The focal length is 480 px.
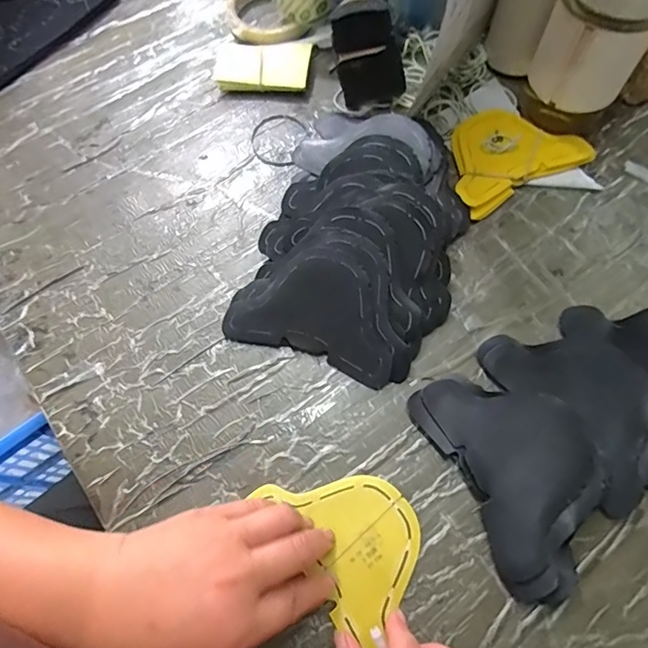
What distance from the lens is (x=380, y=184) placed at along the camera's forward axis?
15.29 inches

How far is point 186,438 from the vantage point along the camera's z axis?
35.5 centimetres

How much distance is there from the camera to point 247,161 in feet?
1.507

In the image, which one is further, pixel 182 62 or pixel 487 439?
pixel 182 62

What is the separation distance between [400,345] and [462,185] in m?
0.163

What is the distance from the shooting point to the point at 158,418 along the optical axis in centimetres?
36.0

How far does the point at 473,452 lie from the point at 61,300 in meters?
0.346

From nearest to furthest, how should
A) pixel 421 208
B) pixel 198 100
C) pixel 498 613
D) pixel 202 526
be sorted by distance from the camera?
pixel 202 526, pixel 498 613, pixel 421 208, pixel 198 100

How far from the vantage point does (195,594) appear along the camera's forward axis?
0.807 feet

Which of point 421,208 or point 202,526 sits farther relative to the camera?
point 421,208

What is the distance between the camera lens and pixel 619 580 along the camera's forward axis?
0.311 metres

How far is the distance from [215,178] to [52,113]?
0.620ft

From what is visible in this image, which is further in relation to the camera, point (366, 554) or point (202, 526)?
point (366, 554)

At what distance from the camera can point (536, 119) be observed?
471 millimetres

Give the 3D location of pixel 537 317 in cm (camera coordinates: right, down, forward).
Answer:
(17.1, -0.5, 38.7)

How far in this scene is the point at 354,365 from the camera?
0.369 metres

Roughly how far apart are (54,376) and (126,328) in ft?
0.209

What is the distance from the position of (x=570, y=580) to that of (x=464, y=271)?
0.762 ft

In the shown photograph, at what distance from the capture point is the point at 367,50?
432 millimetres

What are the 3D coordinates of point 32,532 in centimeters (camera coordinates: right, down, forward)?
(-16.5, 11.8, 27.4)

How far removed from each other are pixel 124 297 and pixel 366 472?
24.1cm

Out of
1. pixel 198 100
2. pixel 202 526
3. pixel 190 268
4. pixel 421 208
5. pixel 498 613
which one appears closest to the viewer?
pixel 202 526

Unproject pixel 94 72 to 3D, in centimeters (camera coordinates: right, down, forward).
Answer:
(-24.0, -26.3, 50.6)
